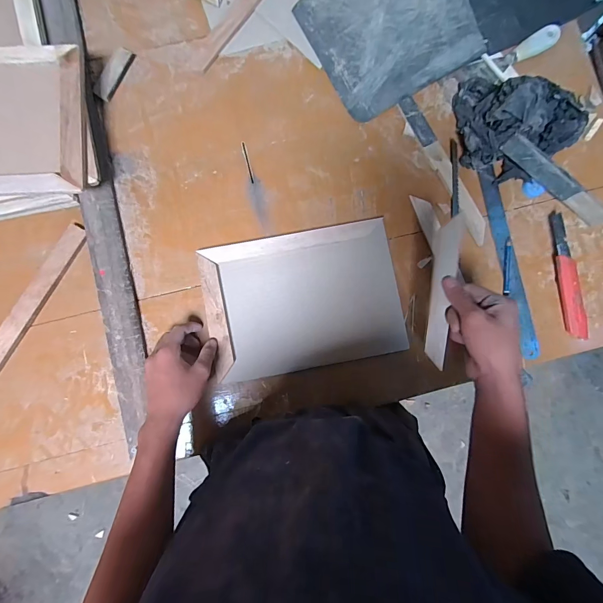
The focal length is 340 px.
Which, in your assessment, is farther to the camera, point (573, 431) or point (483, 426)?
point (573, 431)

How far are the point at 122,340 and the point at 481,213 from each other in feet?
1.923

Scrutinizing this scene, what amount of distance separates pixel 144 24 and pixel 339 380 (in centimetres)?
65.1

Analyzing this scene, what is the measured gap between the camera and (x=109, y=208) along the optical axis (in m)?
0.514

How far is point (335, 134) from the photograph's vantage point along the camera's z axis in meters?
0.545

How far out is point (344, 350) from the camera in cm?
52.7

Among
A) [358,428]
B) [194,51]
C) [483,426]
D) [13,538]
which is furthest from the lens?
[13,538]

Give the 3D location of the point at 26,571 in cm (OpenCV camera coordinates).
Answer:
(-99.8, 97.8, 121.9)

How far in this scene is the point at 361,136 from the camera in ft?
1.796

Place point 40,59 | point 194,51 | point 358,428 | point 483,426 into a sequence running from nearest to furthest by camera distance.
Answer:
1. point 358,428
2. point 483,426
3. point 40,59
4. point 194,51

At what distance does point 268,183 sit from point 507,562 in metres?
0.551

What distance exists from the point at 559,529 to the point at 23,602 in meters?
1.964

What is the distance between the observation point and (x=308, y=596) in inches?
6.87

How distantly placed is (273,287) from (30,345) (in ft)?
1.242

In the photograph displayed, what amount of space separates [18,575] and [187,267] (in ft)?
4.926

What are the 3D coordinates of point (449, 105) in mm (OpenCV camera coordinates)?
(241, -320, 548)

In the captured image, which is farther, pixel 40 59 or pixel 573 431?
pixel 573 431

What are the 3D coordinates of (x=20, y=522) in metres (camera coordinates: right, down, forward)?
(-1.029, 0.810, 1.232)

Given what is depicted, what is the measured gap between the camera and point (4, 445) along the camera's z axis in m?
0.500

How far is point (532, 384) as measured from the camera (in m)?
1.289

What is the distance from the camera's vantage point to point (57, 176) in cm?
46.2

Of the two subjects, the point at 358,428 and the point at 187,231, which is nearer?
the point at 358,428

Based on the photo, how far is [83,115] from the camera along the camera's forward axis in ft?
1.551
